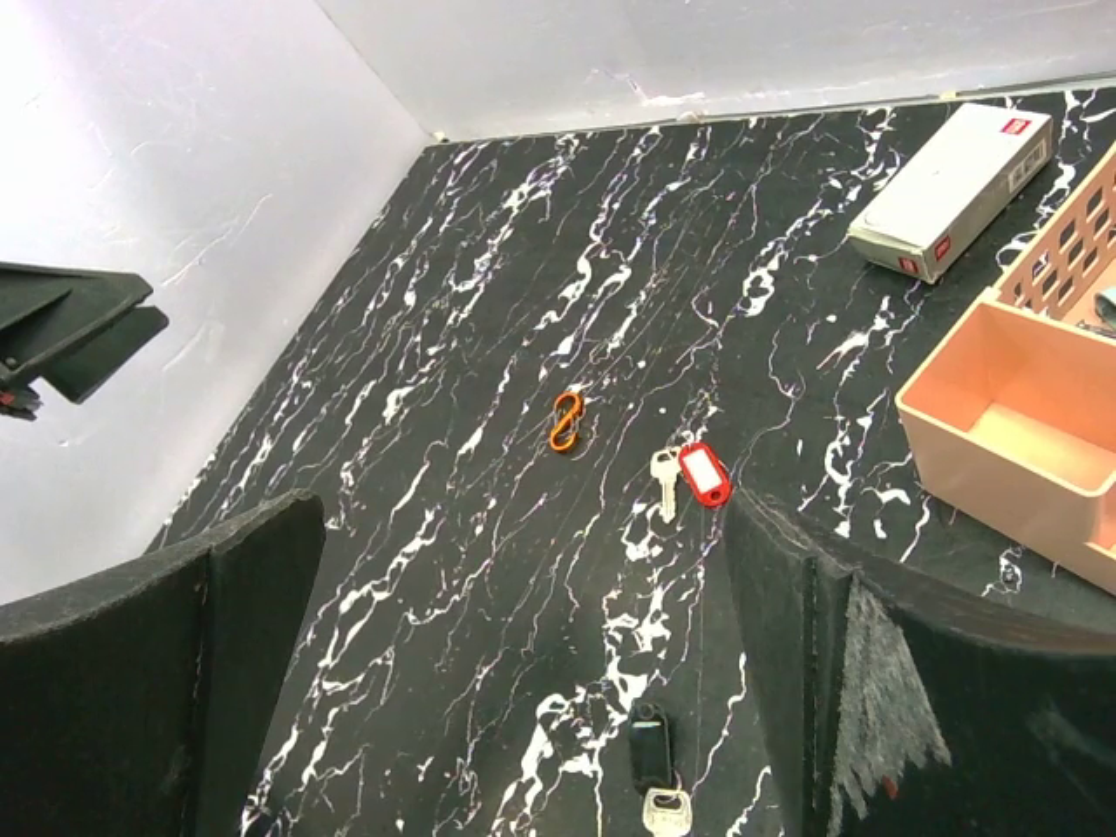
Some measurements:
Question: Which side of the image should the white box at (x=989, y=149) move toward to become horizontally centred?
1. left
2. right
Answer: 1. left

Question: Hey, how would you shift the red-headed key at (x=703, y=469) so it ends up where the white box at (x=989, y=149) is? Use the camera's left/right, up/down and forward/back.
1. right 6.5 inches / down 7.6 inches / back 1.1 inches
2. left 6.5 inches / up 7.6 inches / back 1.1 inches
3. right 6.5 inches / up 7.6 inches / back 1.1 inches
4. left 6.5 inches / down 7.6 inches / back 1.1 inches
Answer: 3. right 6.5 inches / up 7.6 inches / back 1.1 inches

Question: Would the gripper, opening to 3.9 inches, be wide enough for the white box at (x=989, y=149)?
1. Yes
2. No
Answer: 1. Yes

